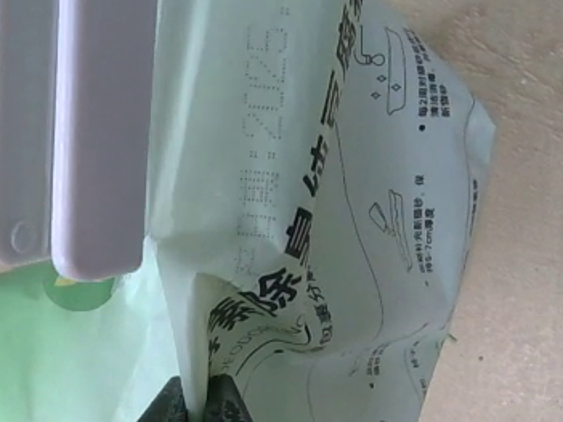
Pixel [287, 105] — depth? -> 11.8 cm
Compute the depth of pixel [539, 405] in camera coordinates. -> 26.6 cm
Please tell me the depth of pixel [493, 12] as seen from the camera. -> 25.5 cm
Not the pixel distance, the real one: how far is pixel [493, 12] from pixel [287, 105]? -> 16.8 cm
